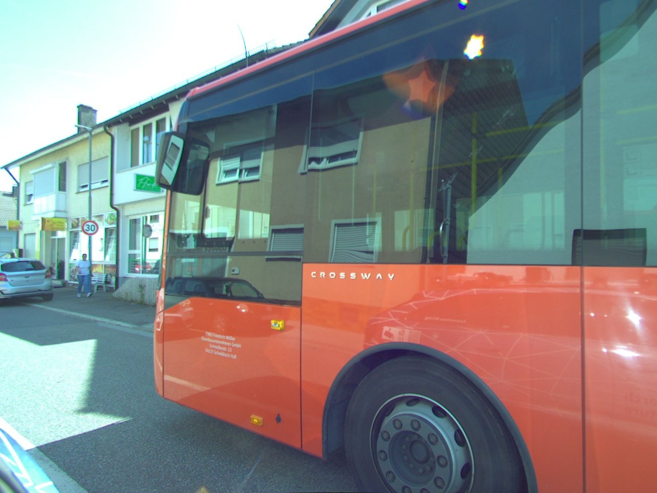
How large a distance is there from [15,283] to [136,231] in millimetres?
4395

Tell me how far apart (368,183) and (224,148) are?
1477 mm

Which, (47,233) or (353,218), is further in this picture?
(47,233)

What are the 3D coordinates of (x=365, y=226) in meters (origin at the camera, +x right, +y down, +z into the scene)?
(0.20, -0.11, 2.20)

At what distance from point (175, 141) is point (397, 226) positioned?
2056 millimetres

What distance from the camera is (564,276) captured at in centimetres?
163

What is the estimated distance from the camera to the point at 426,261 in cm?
206

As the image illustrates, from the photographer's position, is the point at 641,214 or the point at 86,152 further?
the point at 86,152

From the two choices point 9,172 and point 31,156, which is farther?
point 9,172

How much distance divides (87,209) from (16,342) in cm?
1252

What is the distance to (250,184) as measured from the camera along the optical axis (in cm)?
415

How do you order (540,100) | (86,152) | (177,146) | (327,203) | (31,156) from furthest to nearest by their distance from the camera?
1. (31,156)
2. (86,152)
3. (177,146)
4. (327,203)
5. (540,100)

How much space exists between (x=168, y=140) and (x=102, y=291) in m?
16.9

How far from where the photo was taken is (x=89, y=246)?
18199 millimetres

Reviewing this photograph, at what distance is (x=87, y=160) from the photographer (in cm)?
1877

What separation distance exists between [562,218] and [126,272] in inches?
681

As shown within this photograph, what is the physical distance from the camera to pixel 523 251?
5.79 feet

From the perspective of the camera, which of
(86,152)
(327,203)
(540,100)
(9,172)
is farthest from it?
(9,172)

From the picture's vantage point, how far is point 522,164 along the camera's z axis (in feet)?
5.88

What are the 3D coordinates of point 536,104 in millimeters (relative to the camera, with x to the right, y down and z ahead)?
(897, -592, 1742)

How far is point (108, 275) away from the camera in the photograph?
56.3ft

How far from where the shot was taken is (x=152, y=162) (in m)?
15.4

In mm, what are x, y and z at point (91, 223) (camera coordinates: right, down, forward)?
(-9240, -883, 16160)
